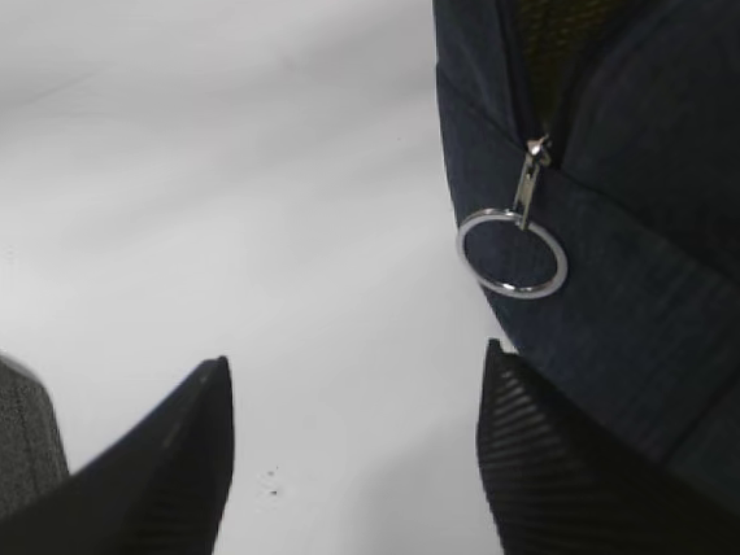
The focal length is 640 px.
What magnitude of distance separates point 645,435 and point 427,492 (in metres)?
0.072

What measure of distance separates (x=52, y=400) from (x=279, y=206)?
0.119 metres

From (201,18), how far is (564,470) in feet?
1.282

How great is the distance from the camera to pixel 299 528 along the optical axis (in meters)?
0.197

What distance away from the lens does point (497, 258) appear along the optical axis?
18.0 centimetres

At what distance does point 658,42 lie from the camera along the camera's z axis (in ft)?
0.326

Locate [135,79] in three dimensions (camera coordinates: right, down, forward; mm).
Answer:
(-136, -115, 369)

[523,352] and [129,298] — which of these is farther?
[129,298]

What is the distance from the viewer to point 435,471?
20.1cm

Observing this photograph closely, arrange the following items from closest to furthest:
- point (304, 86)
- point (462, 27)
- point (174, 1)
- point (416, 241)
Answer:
point (462, 27), point (416, 241), point (304, 86), point (174, 1)

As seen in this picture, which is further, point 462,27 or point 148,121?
point 148,121

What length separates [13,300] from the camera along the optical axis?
274 mm

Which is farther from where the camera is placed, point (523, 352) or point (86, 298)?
point (86, 298)

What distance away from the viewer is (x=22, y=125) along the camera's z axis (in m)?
0.358

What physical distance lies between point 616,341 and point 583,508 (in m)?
0.081

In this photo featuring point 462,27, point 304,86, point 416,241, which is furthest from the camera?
point 304,86

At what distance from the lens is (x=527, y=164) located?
0.146 metres

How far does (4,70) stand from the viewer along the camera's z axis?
39.9 centimetres

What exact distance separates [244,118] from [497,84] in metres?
0.215

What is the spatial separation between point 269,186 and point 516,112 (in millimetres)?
173

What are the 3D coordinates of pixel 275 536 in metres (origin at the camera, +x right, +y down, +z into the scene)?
(-0.029, 0.079, 0.197)

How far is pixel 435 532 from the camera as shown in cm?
19.0

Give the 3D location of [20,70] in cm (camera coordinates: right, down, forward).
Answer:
(-21.9, -13.0, 39.6)
